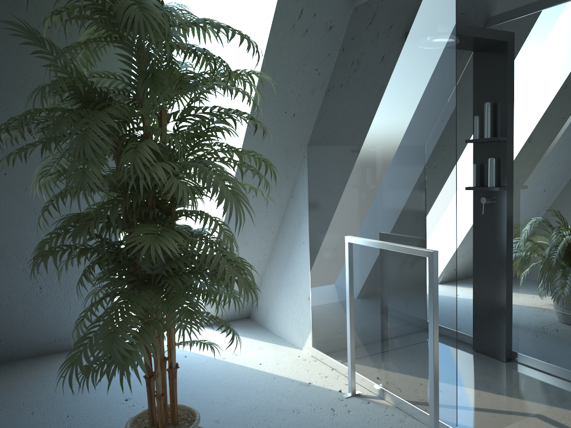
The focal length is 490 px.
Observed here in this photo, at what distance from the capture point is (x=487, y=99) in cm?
302

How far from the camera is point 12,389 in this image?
287 cm

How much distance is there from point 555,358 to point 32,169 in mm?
3010

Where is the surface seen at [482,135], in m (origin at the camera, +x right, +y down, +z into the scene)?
(1.22, -0.49, 3.07)

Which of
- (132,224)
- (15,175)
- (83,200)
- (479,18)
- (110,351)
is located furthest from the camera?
(479,18)

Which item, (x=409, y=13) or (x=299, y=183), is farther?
(x=299, y=183)

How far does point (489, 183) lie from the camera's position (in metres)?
2.99

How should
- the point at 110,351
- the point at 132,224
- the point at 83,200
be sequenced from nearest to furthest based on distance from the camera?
the point at 110,351 → the point at 132,224 → the point at 83,200

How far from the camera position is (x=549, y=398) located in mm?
2546

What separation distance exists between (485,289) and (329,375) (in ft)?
3.73

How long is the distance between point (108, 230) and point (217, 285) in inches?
18.0

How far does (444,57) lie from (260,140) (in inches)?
47.7

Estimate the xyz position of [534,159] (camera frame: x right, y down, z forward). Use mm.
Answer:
(1430, -312, 2840)

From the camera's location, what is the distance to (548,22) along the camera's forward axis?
2709mm

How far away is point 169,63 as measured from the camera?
1.89 meters

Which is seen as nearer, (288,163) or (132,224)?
(132,224)

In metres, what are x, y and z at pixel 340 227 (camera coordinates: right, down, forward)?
(0.32, 0.08, 2.85)

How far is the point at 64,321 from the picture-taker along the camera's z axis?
129 inches

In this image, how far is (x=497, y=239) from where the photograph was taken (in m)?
3.03

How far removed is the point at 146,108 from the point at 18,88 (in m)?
0.87

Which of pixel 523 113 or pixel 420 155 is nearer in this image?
pixel 420 155

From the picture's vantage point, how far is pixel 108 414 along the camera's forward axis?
253 centimetres

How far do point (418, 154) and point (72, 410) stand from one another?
2.18 metres
